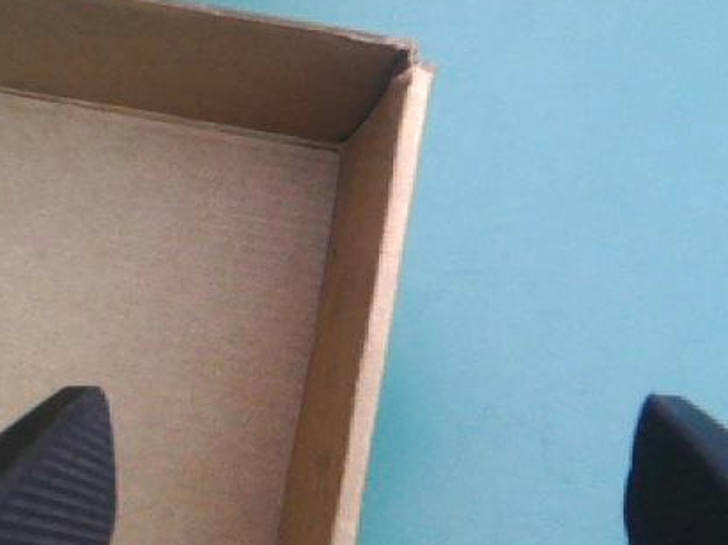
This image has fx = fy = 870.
point x=475, y=363 depth (from camera) (cm) = 28.3
point x=197, y=209 z-depth (cm) = 25.4
closest to lens, point x=702, y=429 or point x=590, y=195 = point x=702, y=429
depth at point x=61, y=342 (cm) = 25.0
point x=627, y=284 camera range (cm) = 28.9
estimated 3D distance, point x=153, y=135 to point x=61, y=342 (cm) = 6.5
point x=153, y=135 depth estimate (cm) = 25.4
